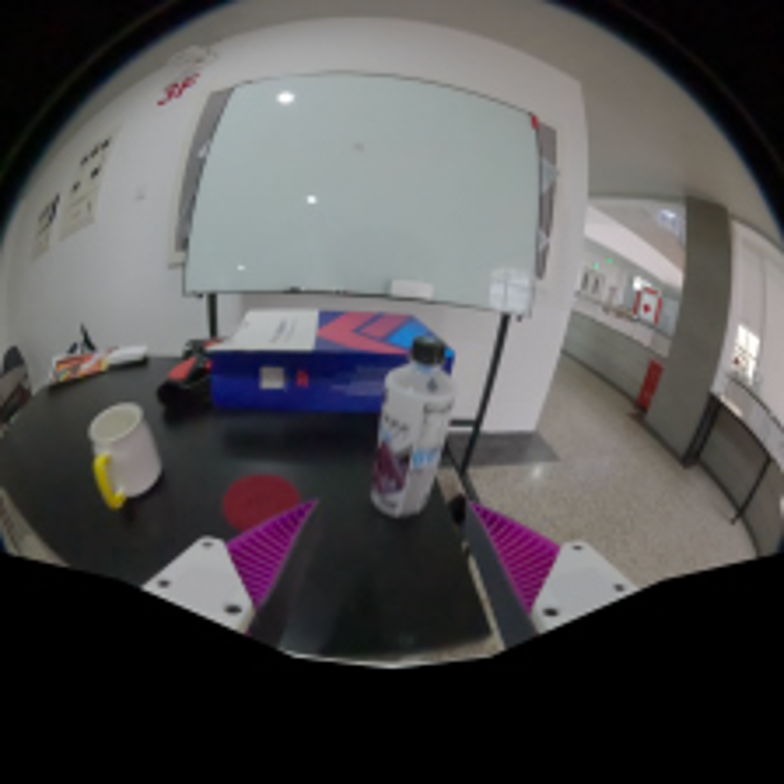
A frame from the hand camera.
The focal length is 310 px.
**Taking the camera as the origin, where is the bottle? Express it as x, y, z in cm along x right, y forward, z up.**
(2.2, 25.6, -0.5)

